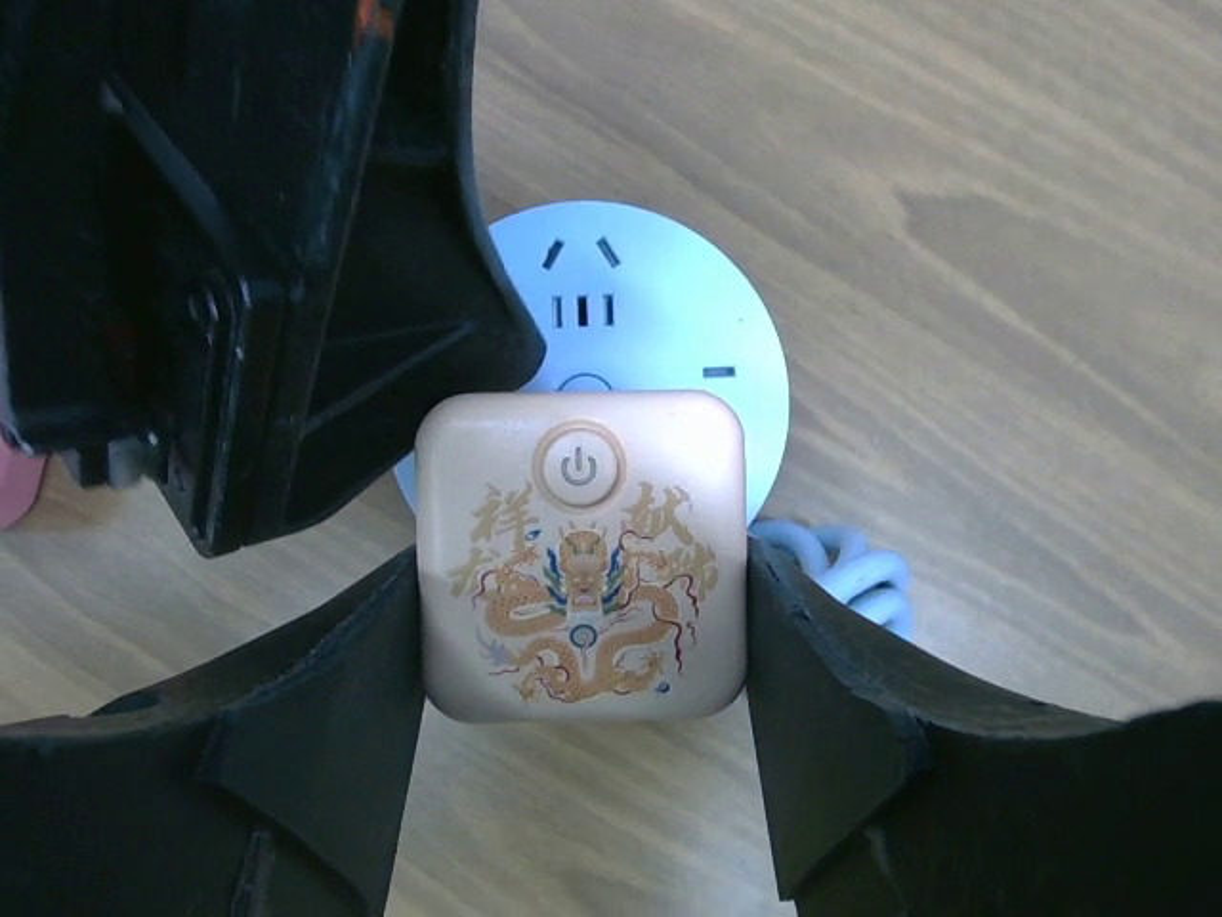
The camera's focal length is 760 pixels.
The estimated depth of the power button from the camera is 124 millimeters.
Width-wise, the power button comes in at 13 millimeters.
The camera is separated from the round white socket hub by 178 millimeters.
